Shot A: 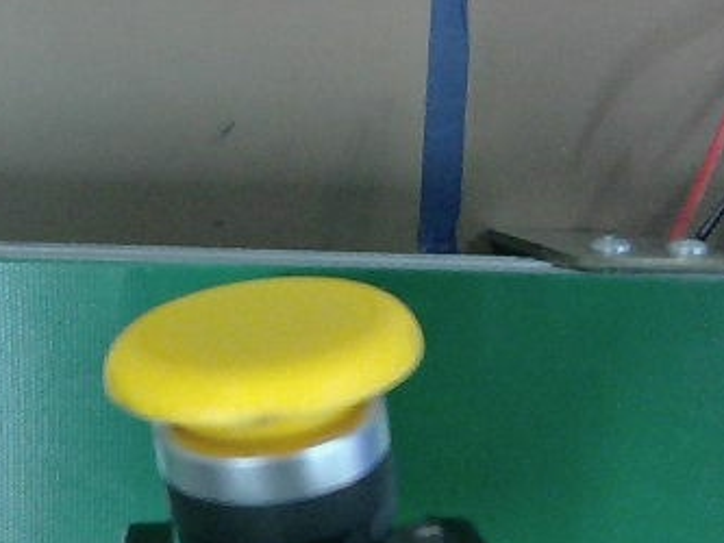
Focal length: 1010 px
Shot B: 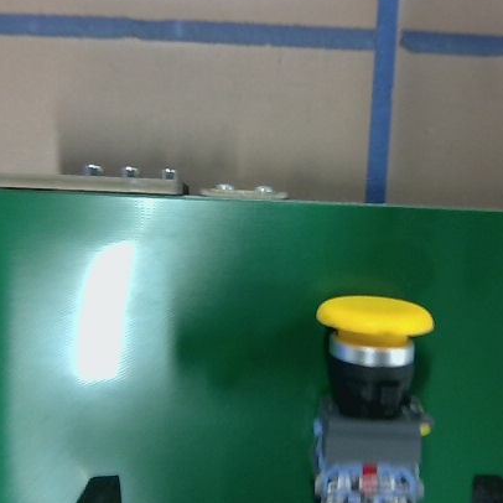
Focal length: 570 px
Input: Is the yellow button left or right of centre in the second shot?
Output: Right.
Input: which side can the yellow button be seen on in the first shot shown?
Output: Left.
